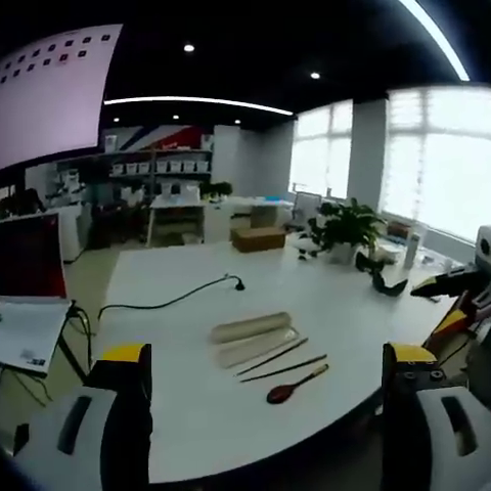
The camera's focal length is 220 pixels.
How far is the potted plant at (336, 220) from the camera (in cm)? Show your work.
True size ≈ 33.2 cm
Opposite edges: (321, 205), (362, 246)
Size in the image = √((362 − 321)² + (246 − 205)²) = 58 px
Depth = focal length × true size ÷ size in the image = 220 × 33.2 ÷ 58 = 125.9 cm
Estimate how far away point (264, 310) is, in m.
0.709
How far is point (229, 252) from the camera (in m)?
1.214
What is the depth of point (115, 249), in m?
3.180
